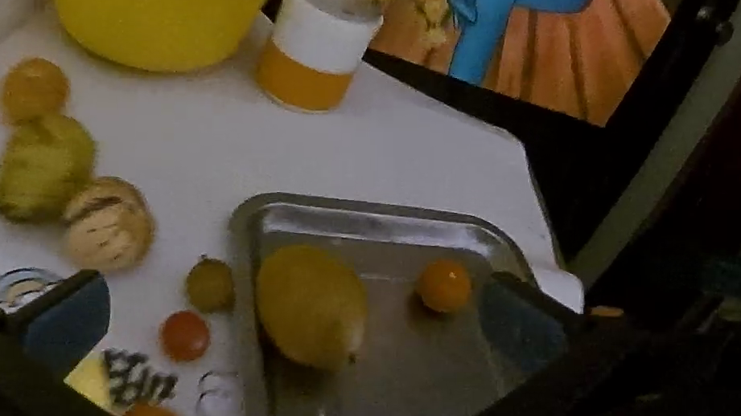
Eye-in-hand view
Operator: In a selfie-style mirrored version of this photo, is the striped fruit at (108,222) on the left side?
[A] yes
[B] no
Robot: B
Operator: Suppose someone insists the white-and-orange cup is not closer to the camera than the striped fruit at (108,222). Are they wrong or right?
[A] right
[B] wrong
Robot: A
Operator: Scanning upward from the bottom edge of the image, which of the white-and-orange cup or the striped fruit at (108,222) do you hit first?
[A] the white-and-orange cup
[B] the striped fruit
Robot: B
Operator: Rejecting the object shown higher in the frame, which of the red tomato at (183,334) or the striped fruit at (108,222) would be chosen?
[A] the red tomato
[B] the striped fruit
Robot: A
Operator: With the gripper at the image centre, which of its sides is more likely to bump the red tomato at (183,334), right or left?
[A] left
[B] right
Robot: A
Operator: If you packed items into a bag while scanning the picture left to right, would the white-and-orange cup go in after the striped fruit at (108,222)?
[A] yes
[B] no
Robot: A
